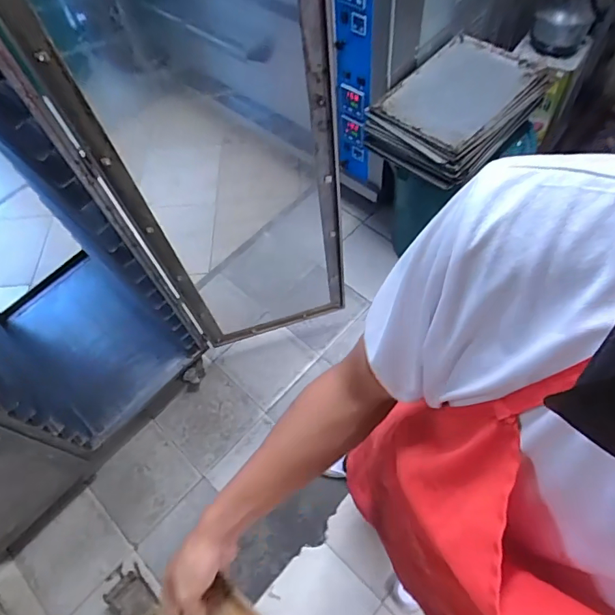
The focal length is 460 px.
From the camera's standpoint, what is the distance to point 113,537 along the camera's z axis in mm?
1464

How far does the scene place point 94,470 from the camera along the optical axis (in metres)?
1.57

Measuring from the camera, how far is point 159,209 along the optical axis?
107.2 cm

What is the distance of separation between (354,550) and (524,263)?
1355mm

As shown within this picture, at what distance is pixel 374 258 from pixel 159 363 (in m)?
0.92

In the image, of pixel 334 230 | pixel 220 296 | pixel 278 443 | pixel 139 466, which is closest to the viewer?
pixel 278 443

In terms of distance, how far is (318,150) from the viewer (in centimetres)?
106.5

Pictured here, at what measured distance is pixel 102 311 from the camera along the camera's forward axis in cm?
169.5

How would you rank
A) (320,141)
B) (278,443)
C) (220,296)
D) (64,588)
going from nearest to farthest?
(278,443) < (320,141) < (64,588) < (220,296)

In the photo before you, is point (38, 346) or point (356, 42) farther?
point (38, 346)

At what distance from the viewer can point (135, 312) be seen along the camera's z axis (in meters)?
1.58

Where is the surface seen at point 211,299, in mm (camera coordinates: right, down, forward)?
(-386, -33, 1846)

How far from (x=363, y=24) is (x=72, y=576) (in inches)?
72.92

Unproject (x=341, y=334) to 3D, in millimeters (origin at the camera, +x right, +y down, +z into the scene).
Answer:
(128, 102, 1724)

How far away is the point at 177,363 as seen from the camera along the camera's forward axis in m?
1.60

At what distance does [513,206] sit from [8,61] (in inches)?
32.02

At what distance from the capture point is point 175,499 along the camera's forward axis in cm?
151.8

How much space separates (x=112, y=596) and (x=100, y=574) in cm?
12.7

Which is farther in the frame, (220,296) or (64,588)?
(220,296)

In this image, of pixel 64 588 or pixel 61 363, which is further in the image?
pixel 61 363

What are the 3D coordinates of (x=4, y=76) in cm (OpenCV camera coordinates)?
(-48.2, -36.7, 72.9)

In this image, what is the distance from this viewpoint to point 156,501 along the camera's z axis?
1.52 meters

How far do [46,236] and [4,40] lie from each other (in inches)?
59.71
